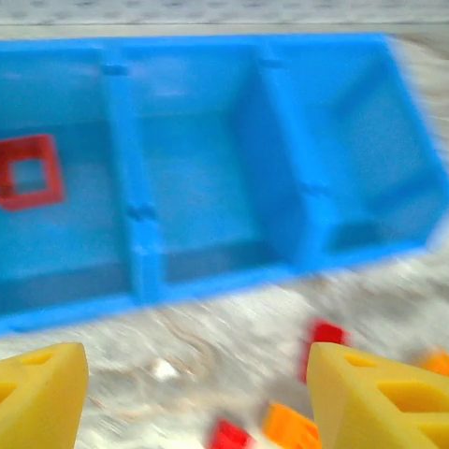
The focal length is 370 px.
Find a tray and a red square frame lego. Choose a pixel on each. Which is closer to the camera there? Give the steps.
Tray: at (136, 235), depth: about 27.7 cm
Red square frame lego: at (26, 170), depth: about 38.5 cm
Compare the depths: 27.7 < 38.5
Answer: tray
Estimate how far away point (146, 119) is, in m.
0.430
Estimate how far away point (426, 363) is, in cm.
39.4
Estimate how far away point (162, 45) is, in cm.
33.9
